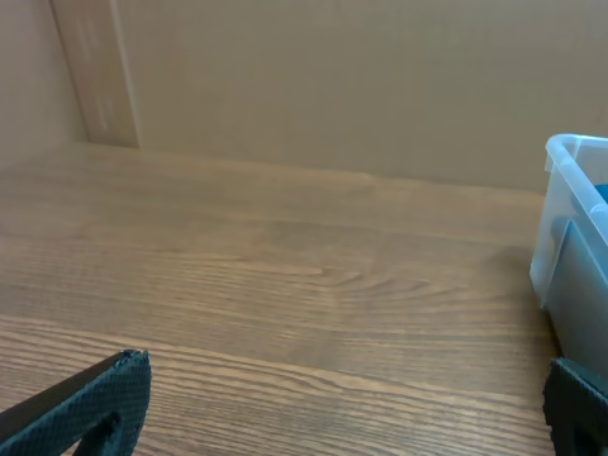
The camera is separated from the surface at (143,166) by 62.8cm.
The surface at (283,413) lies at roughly 27.2cm from the camera.
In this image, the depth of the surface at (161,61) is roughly 61.7cm.
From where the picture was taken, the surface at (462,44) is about 50.7cm away.
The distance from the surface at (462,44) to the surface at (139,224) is 45.2cm.
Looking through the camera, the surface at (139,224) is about 48.5cm away.
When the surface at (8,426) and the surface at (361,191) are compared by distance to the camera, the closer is the surface at (8,426).
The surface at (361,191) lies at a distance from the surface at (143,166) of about 32.2cm.
